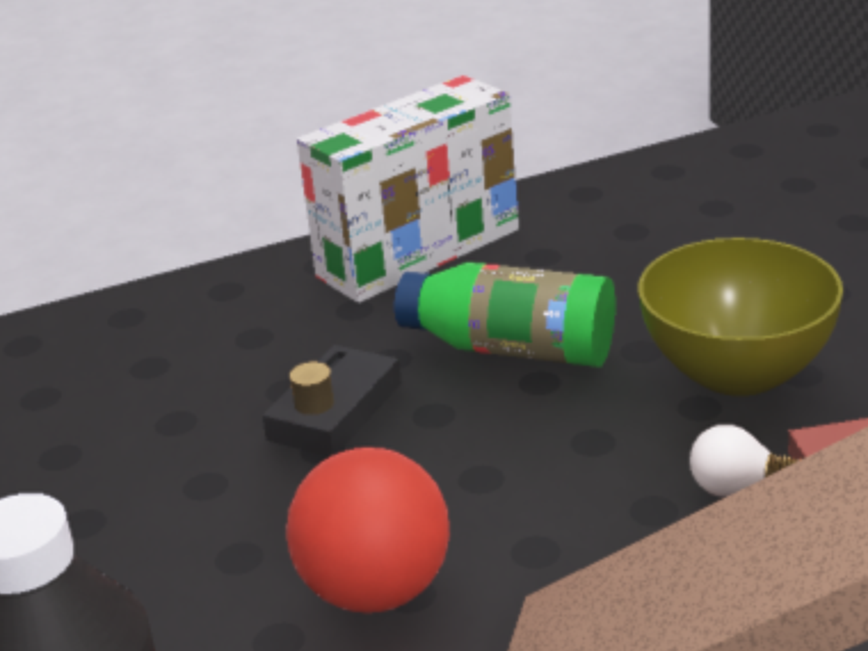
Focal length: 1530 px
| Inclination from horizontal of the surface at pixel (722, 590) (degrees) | 37 |
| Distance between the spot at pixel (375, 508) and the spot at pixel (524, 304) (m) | 0.19 |
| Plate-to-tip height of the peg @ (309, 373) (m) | 0.02 |
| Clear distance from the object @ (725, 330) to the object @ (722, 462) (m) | 0.04 |
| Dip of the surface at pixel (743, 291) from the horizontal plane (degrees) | 61 |
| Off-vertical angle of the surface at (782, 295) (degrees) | 28 |
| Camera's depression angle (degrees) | 31 |
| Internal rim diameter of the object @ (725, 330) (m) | 0.09 |
